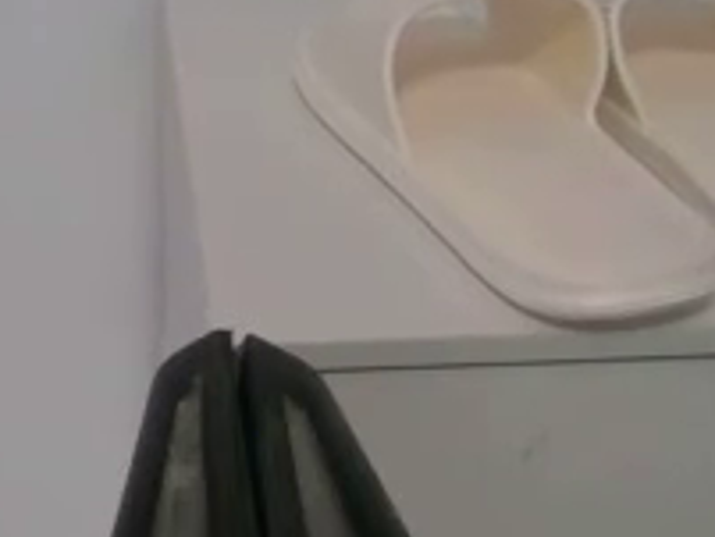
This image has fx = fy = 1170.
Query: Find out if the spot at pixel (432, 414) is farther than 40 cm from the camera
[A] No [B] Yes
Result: A
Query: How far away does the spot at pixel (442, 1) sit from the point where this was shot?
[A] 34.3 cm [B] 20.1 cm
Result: A
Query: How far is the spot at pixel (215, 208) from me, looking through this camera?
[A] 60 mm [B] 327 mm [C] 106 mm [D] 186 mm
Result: B
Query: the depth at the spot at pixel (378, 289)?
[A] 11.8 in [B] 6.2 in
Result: A
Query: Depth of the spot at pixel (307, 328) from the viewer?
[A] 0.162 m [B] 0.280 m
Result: B
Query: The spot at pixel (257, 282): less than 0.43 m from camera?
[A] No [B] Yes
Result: B
